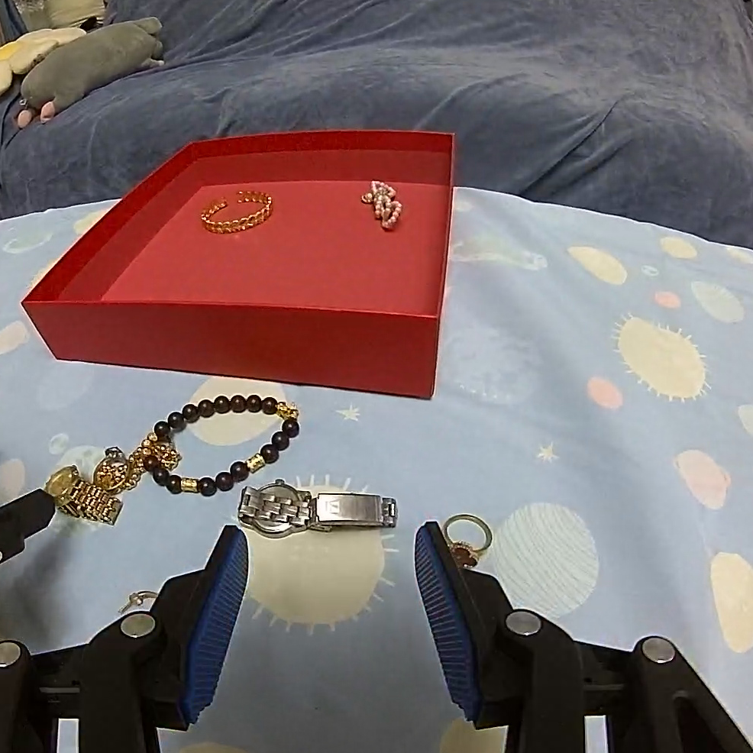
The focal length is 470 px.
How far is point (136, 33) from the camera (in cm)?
91.0
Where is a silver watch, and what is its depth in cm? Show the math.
Pixel: (275, 510)
Opposite edges: (238, 511), (393, 498)
Apparent span = √((393 − 238)² + (511 − 498)²) = 156 px
Physical span ≈ 6.2 cm
Distance = focal length × physical span ÷ apparent span = 470 × 6.2 ÷ 156 = 18.7 cm
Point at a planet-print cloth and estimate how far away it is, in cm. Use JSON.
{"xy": [691, 437], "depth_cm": 18.9}
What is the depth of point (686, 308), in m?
0.249
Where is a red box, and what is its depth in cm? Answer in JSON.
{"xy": [343, 282], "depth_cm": 28.3}
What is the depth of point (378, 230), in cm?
31.8
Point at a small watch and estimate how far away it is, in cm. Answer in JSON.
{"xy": [75, 496], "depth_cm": 19.1}
